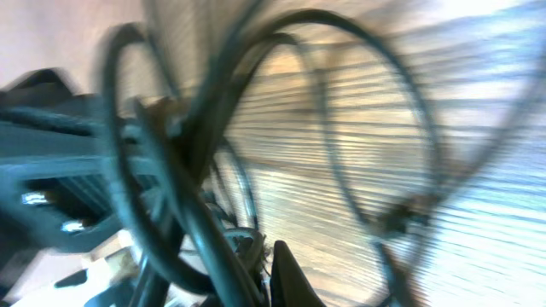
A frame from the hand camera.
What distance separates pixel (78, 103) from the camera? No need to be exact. 117 mm
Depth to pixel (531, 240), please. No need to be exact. 112 mm
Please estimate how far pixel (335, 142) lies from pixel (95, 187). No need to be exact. 128 mm
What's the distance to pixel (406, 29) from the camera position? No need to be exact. 121 mm
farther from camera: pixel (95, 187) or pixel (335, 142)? Pixel (335, 142)
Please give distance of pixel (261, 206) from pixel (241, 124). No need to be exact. 78 mm
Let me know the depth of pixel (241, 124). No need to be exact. 235 mm
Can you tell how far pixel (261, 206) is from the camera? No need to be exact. 253 mm
